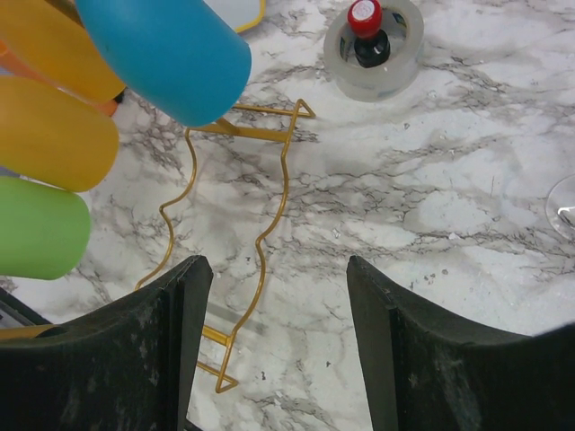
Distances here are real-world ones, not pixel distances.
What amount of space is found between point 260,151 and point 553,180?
1.061 feet

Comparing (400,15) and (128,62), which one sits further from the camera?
(400,15)

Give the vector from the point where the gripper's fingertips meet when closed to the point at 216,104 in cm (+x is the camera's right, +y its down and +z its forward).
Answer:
(-4.6, -10.0, 10.2)

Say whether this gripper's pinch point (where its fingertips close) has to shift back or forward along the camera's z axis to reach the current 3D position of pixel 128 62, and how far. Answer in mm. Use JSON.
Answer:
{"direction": "forward", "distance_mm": 67}

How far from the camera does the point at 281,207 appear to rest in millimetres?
421

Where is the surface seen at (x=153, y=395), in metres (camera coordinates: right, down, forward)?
(-0.035, 0.045, 0.088)

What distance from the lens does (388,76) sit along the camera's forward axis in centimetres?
37.6

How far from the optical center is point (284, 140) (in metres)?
0.394

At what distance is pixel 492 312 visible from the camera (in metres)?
0.331

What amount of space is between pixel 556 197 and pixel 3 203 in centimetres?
46.9

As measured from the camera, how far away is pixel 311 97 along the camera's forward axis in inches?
17.69

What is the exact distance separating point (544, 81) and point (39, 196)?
1.584 ft

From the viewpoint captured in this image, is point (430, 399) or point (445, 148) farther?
point (445, 148)

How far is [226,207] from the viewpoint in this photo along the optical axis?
18.27 inches

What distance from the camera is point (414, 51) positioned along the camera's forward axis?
365 millimetres

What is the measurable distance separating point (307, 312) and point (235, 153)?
229 millimetres

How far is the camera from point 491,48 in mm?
379

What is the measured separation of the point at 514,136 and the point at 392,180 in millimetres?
127

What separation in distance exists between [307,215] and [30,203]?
0.881ft

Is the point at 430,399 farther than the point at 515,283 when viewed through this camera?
No

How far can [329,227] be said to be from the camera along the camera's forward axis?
0.407 metres

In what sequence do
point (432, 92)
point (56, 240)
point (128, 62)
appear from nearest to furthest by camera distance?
point (128, 62), point (56, 240), point (432, 92)

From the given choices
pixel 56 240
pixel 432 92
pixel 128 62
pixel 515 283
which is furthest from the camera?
pixel 432 92

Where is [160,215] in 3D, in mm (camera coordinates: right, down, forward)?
(-186, -4, 503)

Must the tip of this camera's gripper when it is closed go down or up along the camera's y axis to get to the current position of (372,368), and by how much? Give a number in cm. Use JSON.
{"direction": "down", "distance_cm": 2.5}

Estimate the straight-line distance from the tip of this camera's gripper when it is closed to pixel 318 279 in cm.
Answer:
25.9

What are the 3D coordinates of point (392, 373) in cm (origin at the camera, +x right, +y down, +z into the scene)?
(2.4, 3.6, 8.1)
